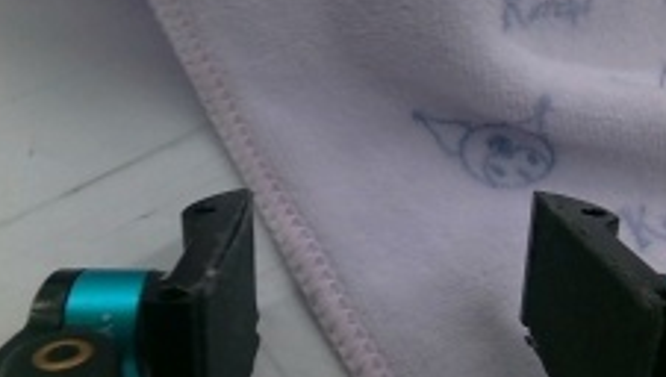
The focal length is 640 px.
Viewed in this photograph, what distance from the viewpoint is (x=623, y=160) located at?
0.122m

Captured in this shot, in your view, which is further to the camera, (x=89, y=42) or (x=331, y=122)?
(x=89, y=42)

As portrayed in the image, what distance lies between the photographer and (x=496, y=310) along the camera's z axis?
0.317 ft

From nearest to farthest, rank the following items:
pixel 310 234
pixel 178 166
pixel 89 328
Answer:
pixel 89 328, pixel 310 234, pixel 178 166

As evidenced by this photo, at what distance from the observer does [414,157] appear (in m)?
0.113

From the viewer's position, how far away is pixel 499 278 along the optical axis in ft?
0.326

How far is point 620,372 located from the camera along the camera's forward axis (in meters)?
0.072

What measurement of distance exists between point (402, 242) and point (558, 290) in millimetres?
25

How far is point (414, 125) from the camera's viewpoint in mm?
117

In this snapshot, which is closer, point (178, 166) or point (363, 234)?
point (363, 234)

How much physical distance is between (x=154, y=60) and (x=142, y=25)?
1.1 cm

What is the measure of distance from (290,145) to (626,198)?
6.3cm

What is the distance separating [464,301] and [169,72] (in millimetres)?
79

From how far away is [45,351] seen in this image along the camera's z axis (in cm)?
6.6

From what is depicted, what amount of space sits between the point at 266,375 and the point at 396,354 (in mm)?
22

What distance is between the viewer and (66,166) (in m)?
0.119

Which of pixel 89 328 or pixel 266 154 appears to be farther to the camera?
pixel 266 154

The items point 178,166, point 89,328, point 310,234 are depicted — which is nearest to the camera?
point 89,328

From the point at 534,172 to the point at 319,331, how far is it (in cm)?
4.9

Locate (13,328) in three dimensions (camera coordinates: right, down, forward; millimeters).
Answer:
(-51, 22, 101)

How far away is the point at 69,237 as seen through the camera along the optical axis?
0.111 metres

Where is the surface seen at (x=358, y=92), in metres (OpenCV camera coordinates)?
(0.005, -0.017, 0.116)

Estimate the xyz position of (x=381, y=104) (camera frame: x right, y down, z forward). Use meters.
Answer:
(0.009, -0.015, 0.117)
